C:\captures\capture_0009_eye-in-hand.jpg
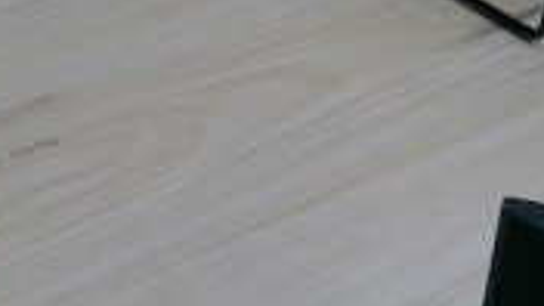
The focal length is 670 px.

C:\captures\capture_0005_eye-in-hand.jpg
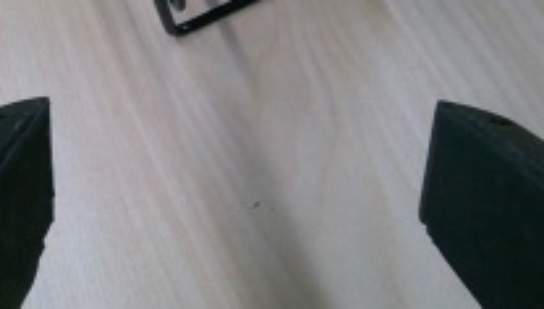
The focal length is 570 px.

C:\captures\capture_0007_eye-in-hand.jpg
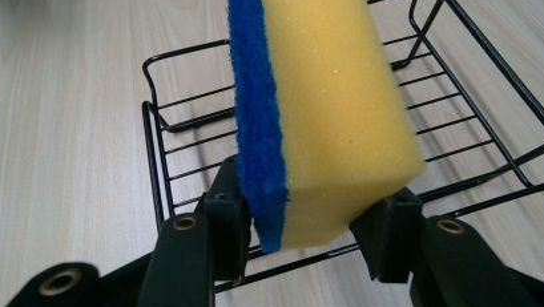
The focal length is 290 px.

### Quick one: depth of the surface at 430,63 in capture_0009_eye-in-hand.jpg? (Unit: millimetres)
284 mm

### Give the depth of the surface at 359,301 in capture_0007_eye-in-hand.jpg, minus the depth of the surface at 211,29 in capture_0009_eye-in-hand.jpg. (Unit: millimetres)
-133 mm

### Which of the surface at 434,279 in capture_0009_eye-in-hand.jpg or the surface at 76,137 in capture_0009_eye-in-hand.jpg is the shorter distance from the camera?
the surface at 434,279 in capture_0009_eye-in-hand.jpg

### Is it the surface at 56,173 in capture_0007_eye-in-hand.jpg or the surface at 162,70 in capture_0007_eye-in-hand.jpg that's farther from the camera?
the surface at 162,70 in capture_0007_eye-in-hand.jpg

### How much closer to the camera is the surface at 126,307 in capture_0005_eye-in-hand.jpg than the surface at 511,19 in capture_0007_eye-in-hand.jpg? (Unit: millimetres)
84 mm

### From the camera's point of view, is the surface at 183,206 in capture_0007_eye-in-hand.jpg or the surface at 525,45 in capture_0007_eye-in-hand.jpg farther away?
the surface at 525,45 in capture_0007_eye-in-hand.jpg

